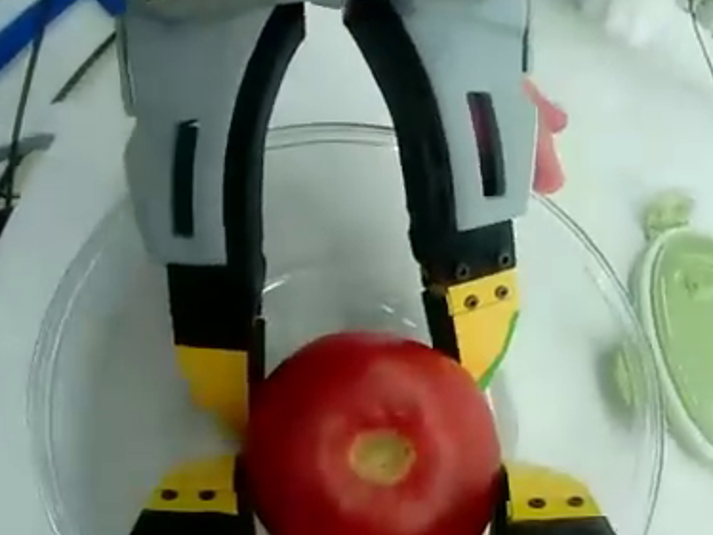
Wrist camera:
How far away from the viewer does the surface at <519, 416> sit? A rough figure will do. 146 mm
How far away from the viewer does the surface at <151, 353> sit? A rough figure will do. 150 mm
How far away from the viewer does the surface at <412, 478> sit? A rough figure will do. 81 mm
